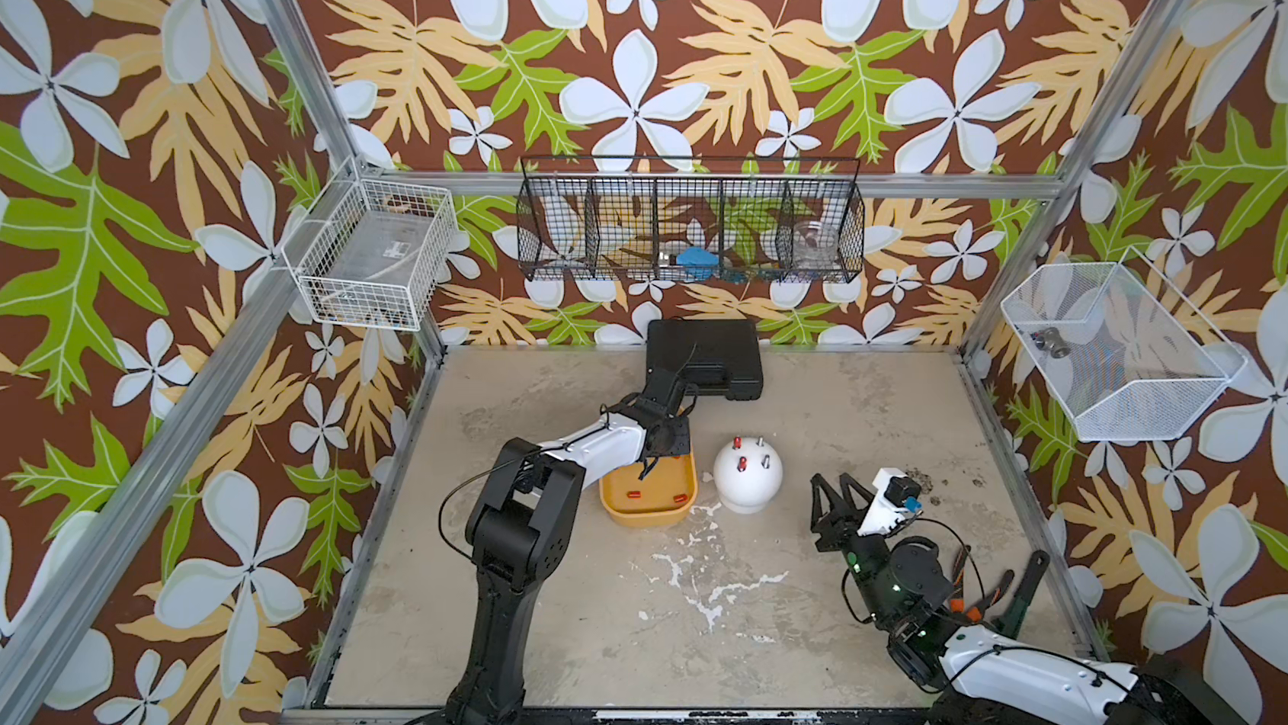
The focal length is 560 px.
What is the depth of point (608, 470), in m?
0.69
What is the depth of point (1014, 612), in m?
0.86
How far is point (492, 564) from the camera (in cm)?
59.6
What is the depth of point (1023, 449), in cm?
109.4
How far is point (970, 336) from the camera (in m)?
1.24
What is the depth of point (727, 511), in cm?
97.9
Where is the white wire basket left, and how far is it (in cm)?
(389, 267), 83.4 cm
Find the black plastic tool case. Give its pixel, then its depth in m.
(684, 355), 1.158 m
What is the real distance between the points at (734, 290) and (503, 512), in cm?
74.2
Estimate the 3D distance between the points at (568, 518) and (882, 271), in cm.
84.4
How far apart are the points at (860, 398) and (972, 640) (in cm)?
60.7
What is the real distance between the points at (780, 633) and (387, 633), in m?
0.60
